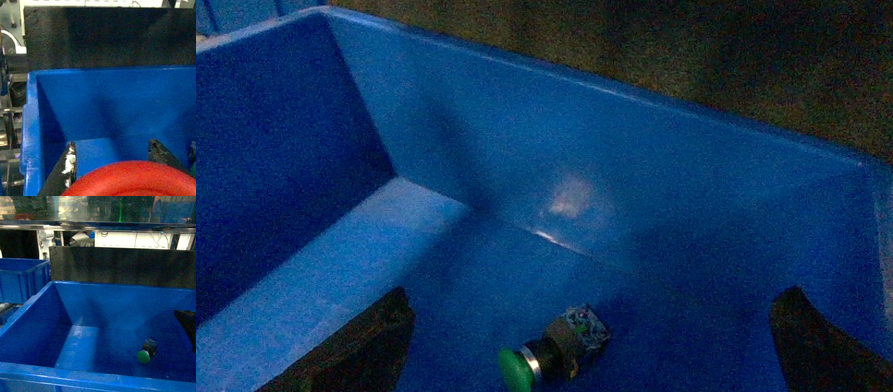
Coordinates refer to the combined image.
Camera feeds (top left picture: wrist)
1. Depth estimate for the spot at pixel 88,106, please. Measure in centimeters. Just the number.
51.5
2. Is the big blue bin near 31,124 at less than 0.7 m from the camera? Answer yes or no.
yes
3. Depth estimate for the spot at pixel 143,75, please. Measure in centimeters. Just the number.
50.9
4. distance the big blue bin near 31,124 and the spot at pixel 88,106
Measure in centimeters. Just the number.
20.0
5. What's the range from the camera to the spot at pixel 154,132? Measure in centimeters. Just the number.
59.0
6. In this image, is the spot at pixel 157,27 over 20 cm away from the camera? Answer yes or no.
yes
